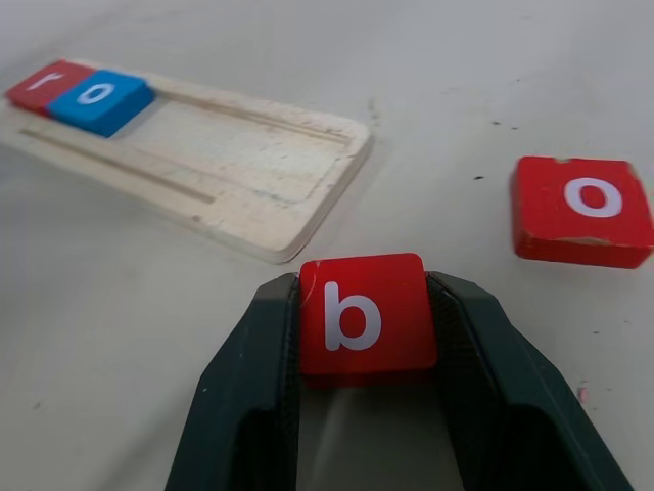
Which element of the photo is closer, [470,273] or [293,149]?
[470,273]

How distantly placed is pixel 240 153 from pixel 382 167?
50 millimetres

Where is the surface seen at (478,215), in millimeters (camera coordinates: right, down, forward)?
(44, -9, 113)

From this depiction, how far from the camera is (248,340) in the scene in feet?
0.230

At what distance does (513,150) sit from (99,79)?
0.167m

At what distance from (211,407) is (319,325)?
0.111ft

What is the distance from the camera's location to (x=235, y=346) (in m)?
0.070

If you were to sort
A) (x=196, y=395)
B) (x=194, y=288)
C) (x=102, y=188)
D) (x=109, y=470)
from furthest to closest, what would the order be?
(x=102, y=188), (x=194, y=288), (x=109, y=470), (x=196, y=395)

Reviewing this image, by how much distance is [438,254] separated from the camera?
0.108 metres

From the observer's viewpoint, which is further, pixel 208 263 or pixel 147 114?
pixel 147 114

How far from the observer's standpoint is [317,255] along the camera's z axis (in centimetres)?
11.3

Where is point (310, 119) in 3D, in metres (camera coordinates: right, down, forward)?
(-0.004, -0.045, 0.143)

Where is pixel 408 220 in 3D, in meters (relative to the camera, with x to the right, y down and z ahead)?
(0.025, -0.007, 0.115)

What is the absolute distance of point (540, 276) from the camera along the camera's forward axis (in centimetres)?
10.0

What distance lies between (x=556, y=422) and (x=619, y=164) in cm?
8.2

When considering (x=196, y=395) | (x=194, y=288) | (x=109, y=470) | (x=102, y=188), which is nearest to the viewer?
(x=196, y=395)

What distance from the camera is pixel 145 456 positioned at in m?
0.087

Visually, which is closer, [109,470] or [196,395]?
[196,395]

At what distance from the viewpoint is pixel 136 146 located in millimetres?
152

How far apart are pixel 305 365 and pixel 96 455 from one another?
0.168ft

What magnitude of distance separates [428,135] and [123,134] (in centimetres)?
11.7

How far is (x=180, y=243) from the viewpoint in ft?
0.403

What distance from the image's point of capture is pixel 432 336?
85 mm
